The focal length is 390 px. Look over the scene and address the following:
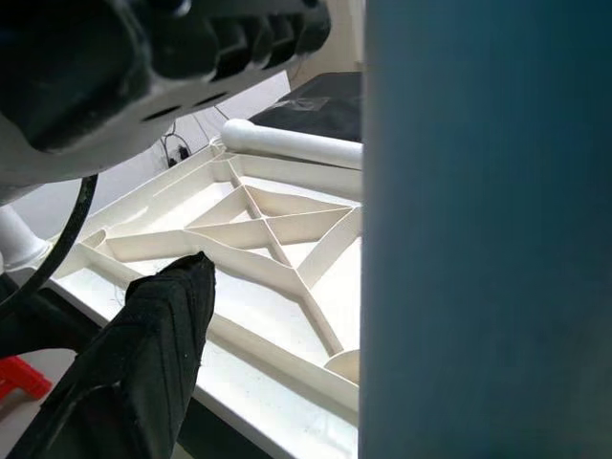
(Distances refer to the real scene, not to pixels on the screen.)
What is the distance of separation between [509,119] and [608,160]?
0.049ft

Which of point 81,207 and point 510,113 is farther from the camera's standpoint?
point 81,207

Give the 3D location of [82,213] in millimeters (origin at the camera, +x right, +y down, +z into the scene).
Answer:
(-103, -5, 180)

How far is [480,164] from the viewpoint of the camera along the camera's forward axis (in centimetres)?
3.7

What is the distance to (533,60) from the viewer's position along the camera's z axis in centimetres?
3.3

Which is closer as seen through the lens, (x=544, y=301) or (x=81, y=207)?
(x=544, y=301)

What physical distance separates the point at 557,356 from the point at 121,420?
0.215ft

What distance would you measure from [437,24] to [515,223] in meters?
0.021

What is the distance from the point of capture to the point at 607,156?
40mm

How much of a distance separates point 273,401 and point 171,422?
20.0 cm

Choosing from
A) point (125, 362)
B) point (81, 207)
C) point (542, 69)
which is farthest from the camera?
point (81, 207)

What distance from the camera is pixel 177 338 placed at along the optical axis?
3.01 inches

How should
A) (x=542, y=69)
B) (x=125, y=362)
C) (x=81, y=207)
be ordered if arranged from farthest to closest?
(x=81, y=207), (x=125, y=362), (x=542, y=69)

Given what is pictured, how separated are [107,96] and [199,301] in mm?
51

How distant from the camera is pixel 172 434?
2.80 inches

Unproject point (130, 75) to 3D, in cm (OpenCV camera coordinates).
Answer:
(-2.4, -2.0, 5.3)

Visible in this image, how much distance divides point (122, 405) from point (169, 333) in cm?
1.6

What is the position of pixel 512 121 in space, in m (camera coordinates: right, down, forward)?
(0.019, -0.009, 0.035)

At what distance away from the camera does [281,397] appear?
0.254 m

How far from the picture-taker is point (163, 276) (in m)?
0.088

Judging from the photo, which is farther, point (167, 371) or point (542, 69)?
point (167, 371)

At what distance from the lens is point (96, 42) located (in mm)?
50

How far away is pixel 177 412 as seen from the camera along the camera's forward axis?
7.3 cm
